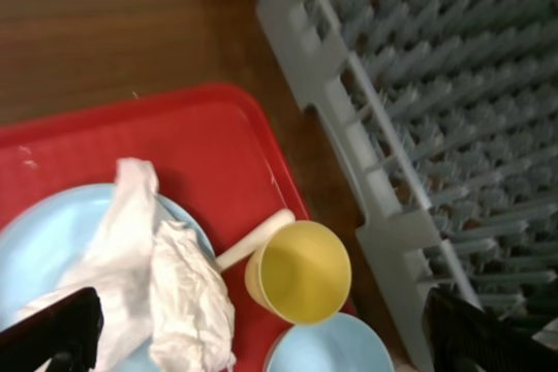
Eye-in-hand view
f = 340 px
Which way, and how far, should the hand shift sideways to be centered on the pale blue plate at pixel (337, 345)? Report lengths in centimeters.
Lining my fingers up with the pale blue plate at pixel (337, 345) takes a sideways move of 6.9 centimeters right.
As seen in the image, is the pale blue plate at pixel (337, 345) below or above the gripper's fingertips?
The pale blue plate at pixel (337, 345) appears below the gripper's fingertips in the image.
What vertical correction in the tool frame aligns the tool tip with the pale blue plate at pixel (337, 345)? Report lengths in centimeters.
From the hand camera's perspective, the pale blue plate at pixel (337, 345) is offset from the gripper centerline by 20.3 centimeters down.
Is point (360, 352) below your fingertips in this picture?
Yes.
